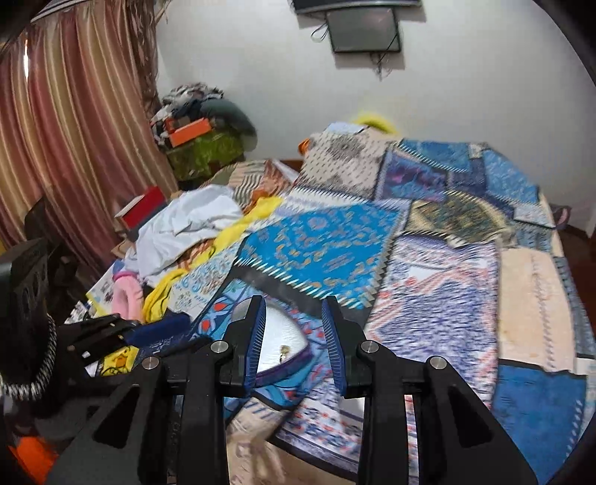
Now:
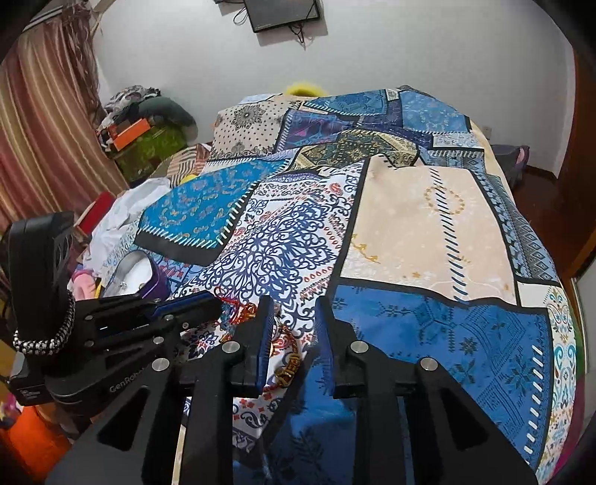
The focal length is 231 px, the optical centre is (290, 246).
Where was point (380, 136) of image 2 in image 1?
[479, 205]
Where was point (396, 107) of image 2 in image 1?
[480, 167]
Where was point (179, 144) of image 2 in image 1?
[236, 153]
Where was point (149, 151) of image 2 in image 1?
[207, 154]
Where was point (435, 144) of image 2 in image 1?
[516, 216]
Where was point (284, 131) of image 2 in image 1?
[382, 173]
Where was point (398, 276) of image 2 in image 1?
[527, 356]
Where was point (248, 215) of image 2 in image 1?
[392, 278]
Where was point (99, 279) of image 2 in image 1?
[148, 288]
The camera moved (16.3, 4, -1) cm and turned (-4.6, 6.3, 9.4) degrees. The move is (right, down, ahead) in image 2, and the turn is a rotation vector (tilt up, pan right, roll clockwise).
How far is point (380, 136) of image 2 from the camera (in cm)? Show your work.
Match in image 1: (479, 205)
Lens distortion: too large to triangulate
Estimated depth ~ 40.4 cm
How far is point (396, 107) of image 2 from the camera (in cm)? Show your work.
Match in image 1: (480, 167)
Lens distortion: too large to triangulate
Estimated depth ~ 53.8 cm
